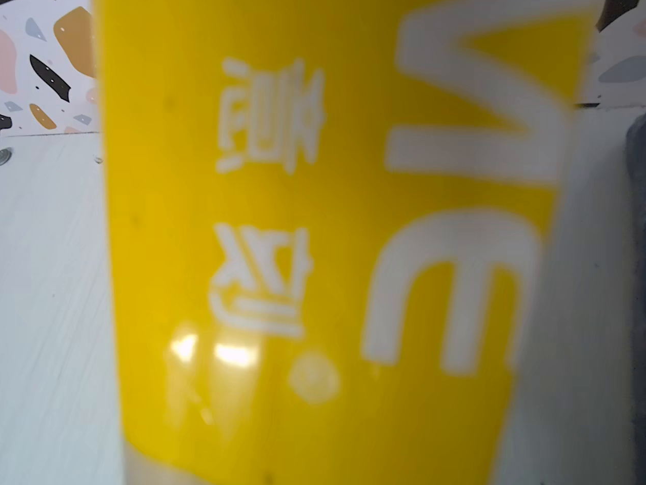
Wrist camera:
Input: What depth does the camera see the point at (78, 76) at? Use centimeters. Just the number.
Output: 32.3
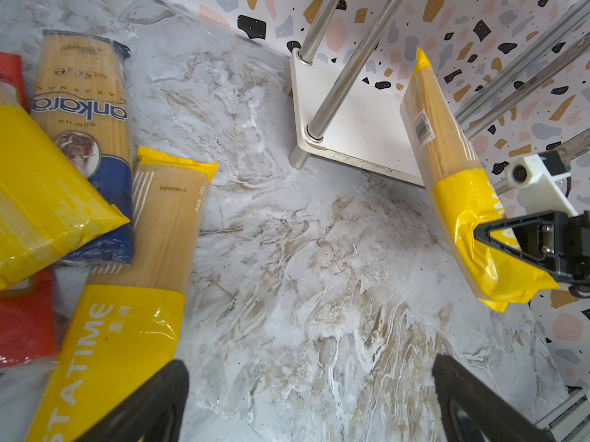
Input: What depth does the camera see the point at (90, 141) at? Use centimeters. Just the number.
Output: 26.1
